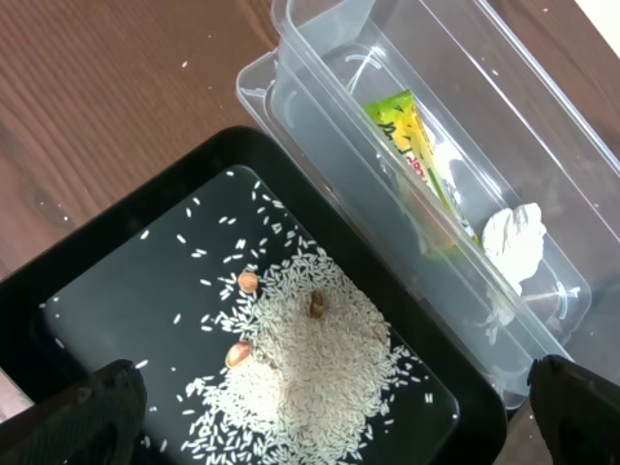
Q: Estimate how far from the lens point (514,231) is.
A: 31.7 centimetres
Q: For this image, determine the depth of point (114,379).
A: 8.6 centimetres
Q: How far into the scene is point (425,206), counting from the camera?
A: 22.7 centimetres
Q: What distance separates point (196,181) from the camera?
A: 29.3 centimetres
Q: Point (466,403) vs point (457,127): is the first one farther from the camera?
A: no
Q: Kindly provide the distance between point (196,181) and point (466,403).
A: 24.9 centimetres
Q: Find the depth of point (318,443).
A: 27.4 centimetres
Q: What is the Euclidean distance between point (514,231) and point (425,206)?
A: 13.3 centimetres
